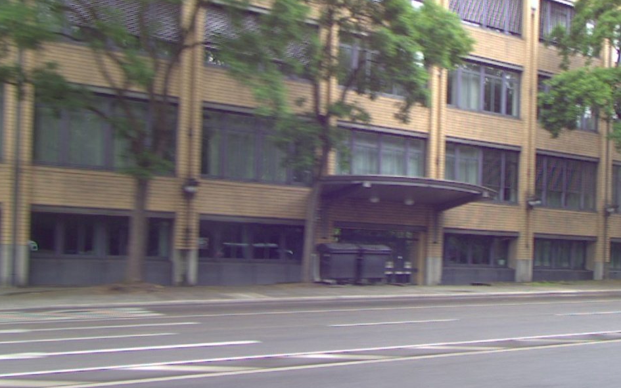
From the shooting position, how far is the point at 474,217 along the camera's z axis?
31716 millimetres

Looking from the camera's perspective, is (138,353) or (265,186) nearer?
(138,353)

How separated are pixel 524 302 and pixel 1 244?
17.1m

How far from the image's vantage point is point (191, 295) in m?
17.4

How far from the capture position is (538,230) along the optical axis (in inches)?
1327

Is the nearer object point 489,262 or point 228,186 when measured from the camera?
point 228,186

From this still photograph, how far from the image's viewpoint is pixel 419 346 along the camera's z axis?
8.86m

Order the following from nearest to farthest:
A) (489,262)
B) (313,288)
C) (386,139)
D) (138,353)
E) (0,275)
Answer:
(138,353) → (313,288) → (0,275) → (386,139) → (489,262)

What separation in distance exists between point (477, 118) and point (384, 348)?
25.3 metres

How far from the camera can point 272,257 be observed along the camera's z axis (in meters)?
27.7

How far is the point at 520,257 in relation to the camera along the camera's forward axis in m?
32.8

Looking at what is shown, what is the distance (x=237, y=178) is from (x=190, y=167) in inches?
77.6

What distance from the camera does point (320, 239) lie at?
2276cm

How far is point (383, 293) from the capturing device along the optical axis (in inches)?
785

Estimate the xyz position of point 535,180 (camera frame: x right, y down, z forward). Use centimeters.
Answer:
(1212, -69, 3433)

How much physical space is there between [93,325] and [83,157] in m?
14.1

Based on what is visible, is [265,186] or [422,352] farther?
[265,186]

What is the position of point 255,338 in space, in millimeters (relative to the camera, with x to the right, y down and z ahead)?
(-797, 2066, 9520)

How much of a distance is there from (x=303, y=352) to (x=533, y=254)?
29479mm

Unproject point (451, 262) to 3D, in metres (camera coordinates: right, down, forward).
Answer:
(6.97, 3.26, 31.31)

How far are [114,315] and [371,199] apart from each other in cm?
1763

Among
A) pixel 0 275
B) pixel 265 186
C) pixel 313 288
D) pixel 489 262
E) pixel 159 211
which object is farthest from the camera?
pixel 489 262

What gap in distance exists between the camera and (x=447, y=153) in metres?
31.9
